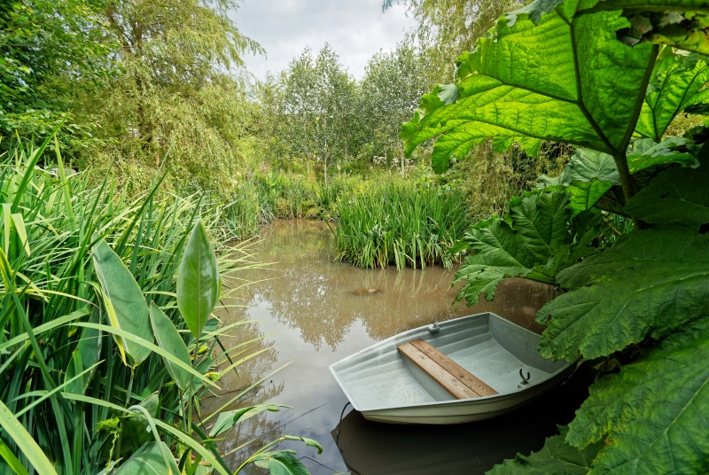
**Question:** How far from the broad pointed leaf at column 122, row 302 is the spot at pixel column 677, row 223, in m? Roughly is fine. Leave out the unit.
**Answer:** 1.9

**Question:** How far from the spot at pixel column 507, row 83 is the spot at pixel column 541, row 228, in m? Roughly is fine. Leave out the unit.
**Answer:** 0.8

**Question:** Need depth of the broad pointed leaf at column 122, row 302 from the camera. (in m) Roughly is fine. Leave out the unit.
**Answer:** 1.4

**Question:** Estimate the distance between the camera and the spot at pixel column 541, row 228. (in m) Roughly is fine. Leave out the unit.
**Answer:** 2.1

